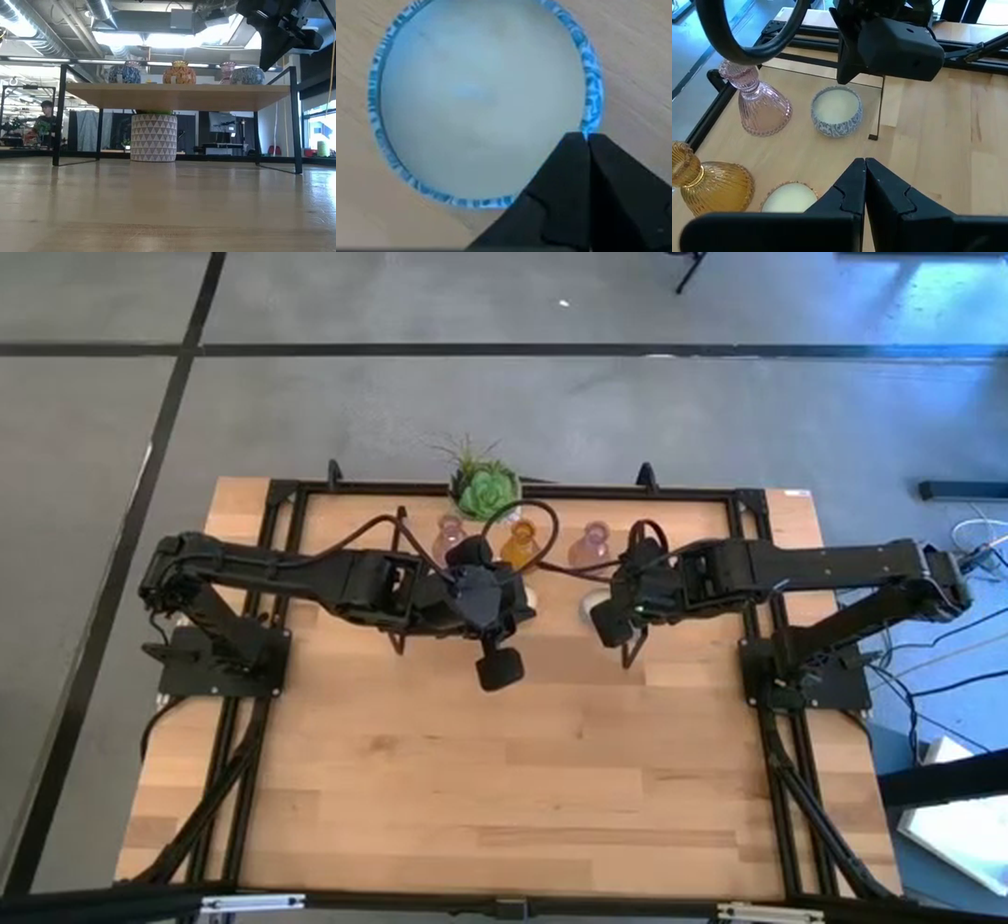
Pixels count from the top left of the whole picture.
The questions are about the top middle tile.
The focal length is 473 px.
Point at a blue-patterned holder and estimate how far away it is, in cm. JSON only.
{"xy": [483, 92], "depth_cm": 12.8}
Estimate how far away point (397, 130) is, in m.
0.123
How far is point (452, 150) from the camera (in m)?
0.123
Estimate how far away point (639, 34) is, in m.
0.152
